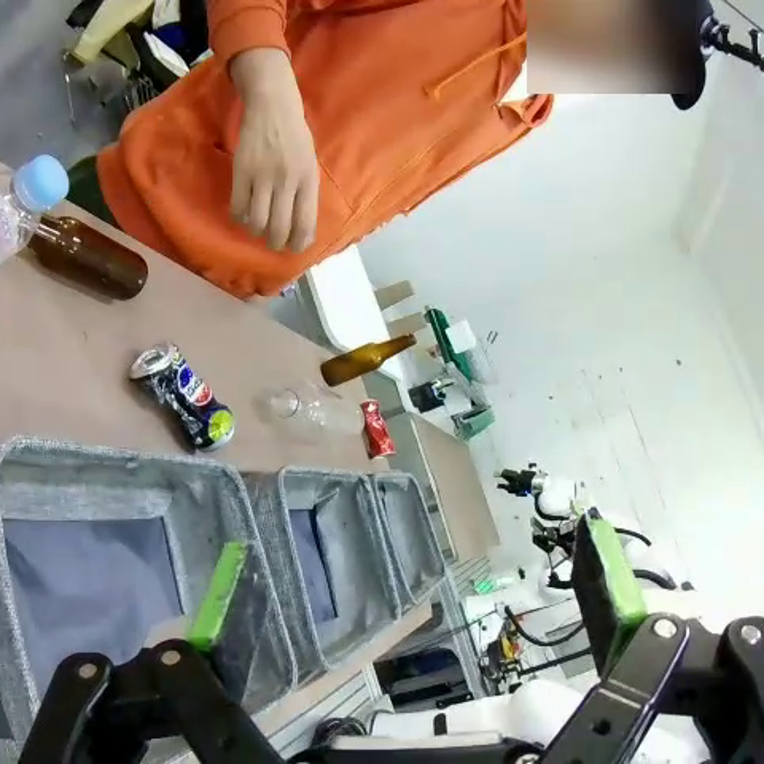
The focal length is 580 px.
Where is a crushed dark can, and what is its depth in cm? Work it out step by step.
Pixel: (163, 373)
Edges: (144, 352), (225, 442)
Apparent size = √((225 − 144)² + (442 − 352)²) = 121 px
Real size ≈ 13.0 cm
Distance = focal length × real size ÷ apparent size = 580 × 13.0 ÷ 121 = 62.3 cm
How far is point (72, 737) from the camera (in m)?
0.077
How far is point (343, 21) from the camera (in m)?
0.609
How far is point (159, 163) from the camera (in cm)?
70.9
